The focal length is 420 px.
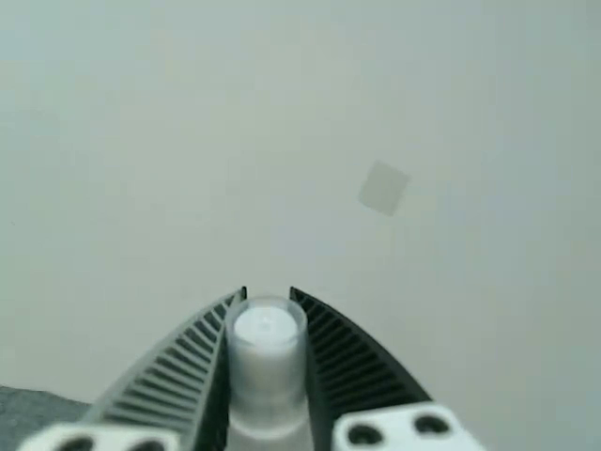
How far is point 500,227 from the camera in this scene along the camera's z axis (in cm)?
54.9

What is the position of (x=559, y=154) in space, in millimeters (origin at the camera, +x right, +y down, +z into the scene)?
(332, -98, 542)

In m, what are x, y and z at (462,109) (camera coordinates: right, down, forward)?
(0.197, -0.146, 0.511)

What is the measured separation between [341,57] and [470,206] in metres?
0.24

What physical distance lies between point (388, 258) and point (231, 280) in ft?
0.64

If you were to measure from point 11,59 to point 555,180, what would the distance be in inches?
25.23

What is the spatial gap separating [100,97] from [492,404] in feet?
2.08

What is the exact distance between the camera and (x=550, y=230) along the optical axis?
1.847 feet

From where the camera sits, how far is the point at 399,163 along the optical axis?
510mm

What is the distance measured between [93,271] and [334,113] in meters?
0.32

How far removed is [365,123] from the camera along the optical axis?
1.619 ft

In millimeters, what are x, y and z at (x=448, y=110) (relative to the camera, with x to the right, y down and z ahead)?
(179, -144, 508)

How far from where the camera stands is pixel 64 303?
0.45 m

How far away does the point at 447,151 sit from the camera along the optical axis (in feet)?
1.69

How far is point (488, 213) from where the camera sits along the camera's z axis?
0.54 meters

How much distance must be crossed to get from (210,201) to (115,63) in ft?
0.56

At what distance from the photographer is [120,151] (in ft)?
1.48

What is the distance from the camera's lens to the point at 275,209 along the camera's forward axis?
492 millimetres
